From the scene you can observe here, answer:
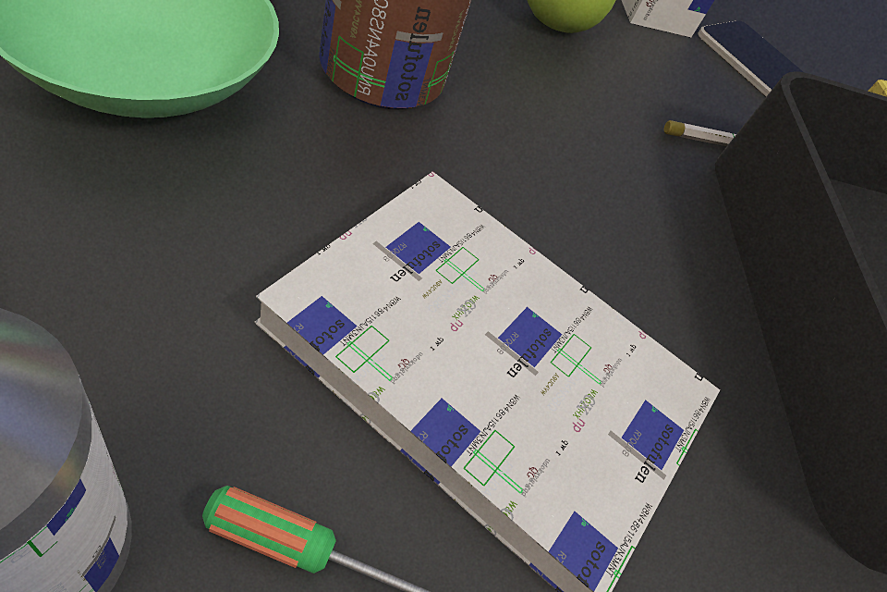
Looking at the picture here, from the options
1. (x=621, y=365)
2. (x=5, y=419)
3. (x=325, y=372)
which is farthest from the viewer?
(x=621, y=365)

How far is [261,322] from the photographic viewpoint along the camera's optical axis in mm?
308

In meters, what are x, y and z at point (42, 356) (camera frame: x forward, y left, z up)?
(0.158, 0.098, -0.015)

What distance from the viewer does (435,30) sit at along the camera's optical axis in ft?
1.257

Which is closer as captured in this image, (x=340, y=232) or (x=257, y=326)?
(x=257, y=326)

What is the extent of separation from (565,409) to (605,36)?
1.291ft

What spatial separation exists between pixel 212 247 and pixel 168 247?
21 mm

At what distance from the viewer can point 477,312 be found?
320 millimetres

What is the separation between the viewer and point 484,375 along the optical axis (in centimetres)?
30.0

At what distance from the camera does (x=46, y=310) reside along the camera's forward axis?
0.938 feet

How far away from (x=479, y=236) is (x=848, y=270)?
19.6 centimetres

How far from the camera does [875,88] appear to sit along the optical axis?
1.916 ft

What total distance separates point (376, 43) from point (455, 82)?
3.72 inches

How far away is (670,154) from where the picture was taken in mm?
485

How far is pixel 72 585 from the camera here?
0.196 metres

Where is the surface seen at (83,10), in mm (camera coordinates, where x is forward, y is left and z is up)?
(389, 217, 172)

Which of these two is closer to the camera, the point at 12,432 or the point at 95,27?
the point at 12,432
